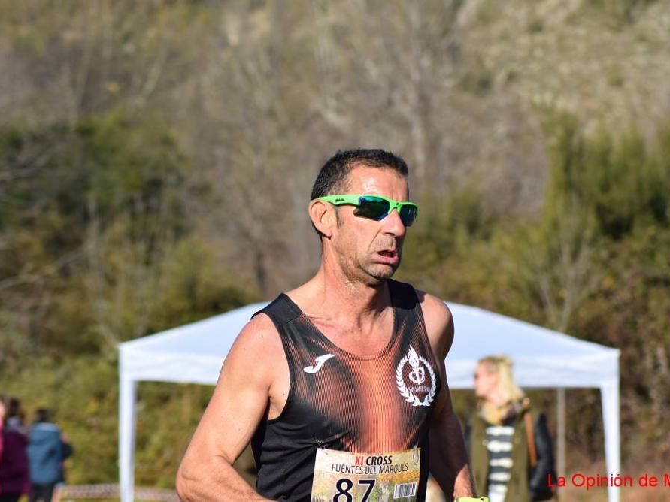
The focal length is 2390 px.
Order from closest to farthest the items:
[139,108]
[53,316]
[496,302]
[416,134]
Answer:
[496,302], [53,316], [416,134], [139,108]

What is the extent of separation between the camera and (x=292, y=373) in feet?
19.3

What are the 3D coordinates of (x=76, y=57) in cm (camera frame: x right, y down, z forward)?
(-849, -636, 7856)

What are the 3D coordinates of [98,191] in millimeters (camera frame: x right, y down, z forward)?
(-5715, -1447, 57913)

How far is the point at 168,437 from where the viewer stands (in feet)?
126

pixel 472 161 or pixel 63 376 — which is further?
pixel 472 161

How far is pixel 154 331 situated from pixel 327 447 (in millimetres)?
41016

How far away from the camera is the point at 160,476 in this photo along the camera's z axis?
3699cm

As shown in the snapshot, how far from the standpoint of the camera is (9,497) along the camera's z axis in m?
17.5

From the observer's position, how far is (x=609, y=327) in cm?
3526

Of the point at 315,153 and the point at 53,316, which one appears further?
the point at 315,153

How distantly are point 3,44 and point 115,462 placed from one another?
36.4 meters

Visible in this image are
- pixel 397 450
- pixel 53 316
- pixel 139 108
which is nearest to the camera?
pixel 397 450

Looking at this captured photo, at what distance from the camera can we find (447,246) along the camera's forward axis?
46.1 m

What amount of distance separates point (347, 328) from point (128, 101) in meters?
71.3

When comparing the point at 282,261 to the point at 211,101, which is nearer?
the point at 282,261

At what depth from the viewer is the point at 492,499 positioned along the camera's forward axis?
15455 mm

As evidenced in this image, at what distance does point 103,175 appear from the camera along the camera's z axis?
192 ft

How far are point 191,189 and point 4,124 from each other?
10560mm

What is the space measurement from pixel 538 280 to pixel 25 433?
13.8 m

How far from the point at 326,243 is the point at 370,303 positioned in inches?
8.4

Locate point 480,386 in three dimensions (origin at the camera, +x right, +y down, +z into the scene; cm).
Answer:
(94, 87, 1532)

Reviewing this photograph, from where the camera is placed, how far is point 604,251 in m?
36.6
